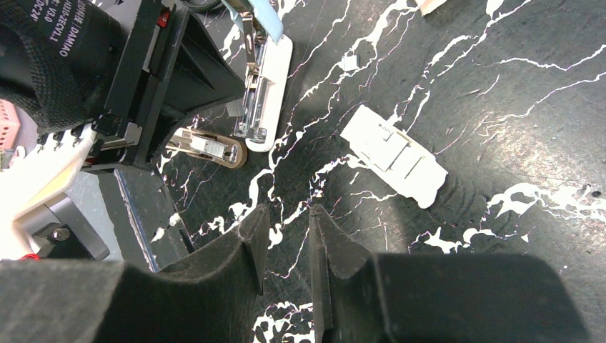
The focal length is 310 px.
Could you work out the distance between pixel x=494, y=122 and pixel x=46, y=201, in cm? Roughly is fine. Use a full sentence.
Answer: Going straight from pixel x=494, y=122 to pixel x=46, y=201 covers 24 cm.
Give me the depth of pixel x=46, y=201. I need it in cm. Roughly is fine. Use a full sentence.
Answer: The estimated depth of pixel x=46, y=201 from the camera is 13 cm.
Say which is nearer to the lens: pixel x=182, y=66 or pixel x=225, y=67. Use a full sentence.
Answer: Measured from the camera, the closer of pixel x=182, y=66 and pixel x=225, y=67 is pixel x=182, y=66.
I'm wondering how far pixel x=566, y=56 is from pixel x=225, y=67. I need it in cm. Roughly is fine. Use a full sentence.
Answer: As the crow flies, pixel x=225, y=67 to pixel x=566, y=56 is 21 cm.
